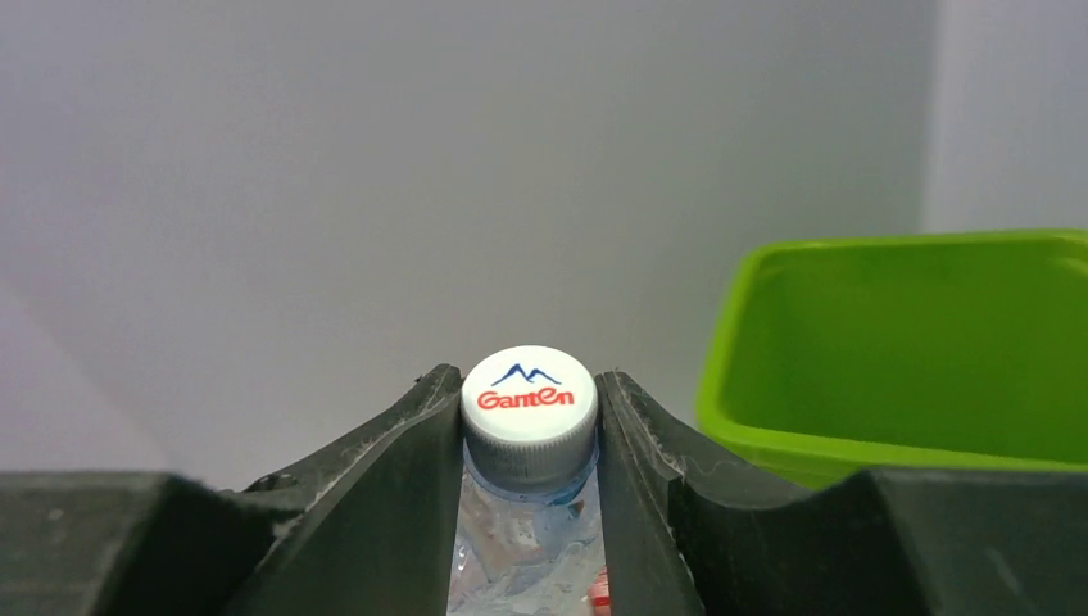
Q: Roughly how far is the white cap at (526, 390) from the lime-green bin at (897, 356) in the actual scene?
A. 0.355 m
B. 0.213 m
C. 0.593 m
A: C
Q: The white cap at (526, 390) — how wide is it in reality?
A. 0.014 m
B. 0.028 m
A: B
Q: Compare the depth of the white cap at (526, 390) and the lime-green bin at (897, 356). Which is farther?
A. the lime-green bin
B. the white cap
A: A
